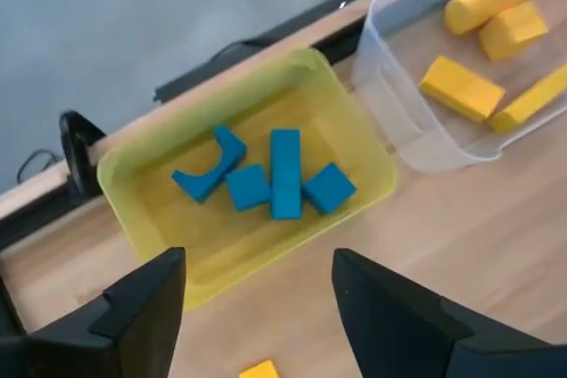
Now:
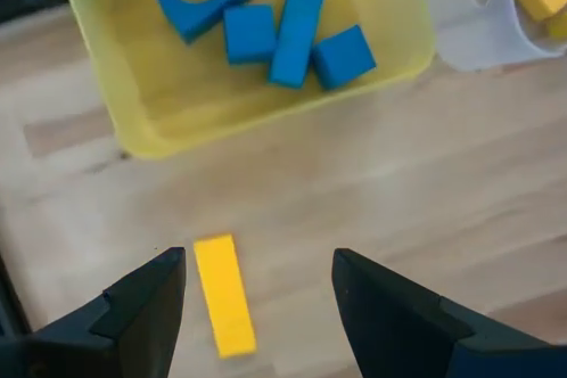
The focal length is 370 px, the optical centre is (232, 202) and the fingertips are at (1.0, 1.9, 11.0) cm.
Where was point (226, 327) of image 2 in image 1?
out of view
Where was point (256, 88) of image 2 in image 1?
[264, 225]
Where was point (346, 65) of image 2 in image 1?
[332, 194]
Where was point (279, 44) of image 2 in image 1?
[274, 190]
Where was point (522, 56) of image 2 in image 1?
[466, 161]
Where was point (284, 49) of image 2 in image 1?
[279, 192]
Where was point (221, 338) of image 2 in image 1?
out of view
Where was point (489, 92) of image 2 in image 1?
[459, 186]
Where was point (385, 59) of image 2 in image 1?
[363, 181]
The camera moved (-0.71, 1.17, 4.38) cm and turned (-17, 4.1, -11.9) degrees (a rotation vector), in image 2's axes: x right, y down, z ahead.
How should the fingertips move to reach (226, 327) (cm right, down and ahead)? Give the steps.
Match in image 1: out of view, so can't triangulate
Depth by eye ≈ 27.8 cm
Right of the camera = (x - centre x) · depth / focal length = (226 - 232) · 27.8 / 370 = -0.5 cm
Down from the camera = (y - centre y) · depth / focal length = (327 - 202) · 27.8 / 370 = 9.4 cm
From the fingertips = (right, down, depth) - fingertips = (-0.5, 9.4, 27.8) - (1.0, 1.9, 11.0) = (-1.5, 7.5, 16.8) cm
If I closed now, would that point be between the fingertips? no
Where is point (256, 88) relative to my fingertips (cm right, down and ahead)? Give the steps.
Match in image 1: (264, 225)
Lens distortion: small
With the camera's turn undone = (264, 225) rotated by (17, -4.1, 11.9) degrees = (244, 118)
Parallax in y = 118 - 88 = 30 px
Pixels from centre = 118 - 202 = -84 px
Depth = (focal length · move down - pixels from centre · move ahead) / parallax = (370 · 1.17 - (-84) · 4.38) / 30 = (432.9 - (-367.92)) / 30 = 800.82 / 30 = 26.7 cm
Right of the camera = (x - centre x) · depth / focal length = (256 - 232) · 26.7 / 370 = 1.7 cm
Down from the camera = (y - centre y) · depth / focal length = (88 - 202) · 26.7 / 370 = -8.2 cm
From the fingertips = (right, down, depth) - fingertips = (1.7, -8.2, 26.7) - (1.0, 1.9, 11.0) = (0.7, -10.1, 15.7) cm
If I closed now, would that point be between the fingertips? no
